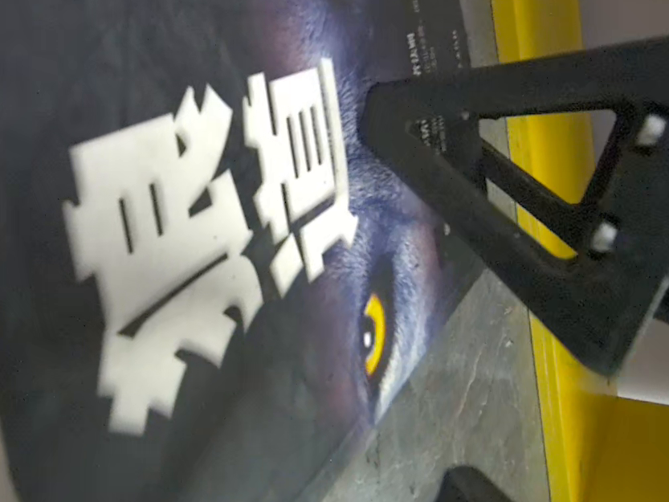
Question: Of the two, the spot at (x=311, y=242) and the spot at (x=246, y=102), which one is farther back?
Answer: The spot at (x=311, y=242).

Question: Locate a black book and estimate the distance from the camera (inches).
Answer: (x=167, y=13), 3.4 inches

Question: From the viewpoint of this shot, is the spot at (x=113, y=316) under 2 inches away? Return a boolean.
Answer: False

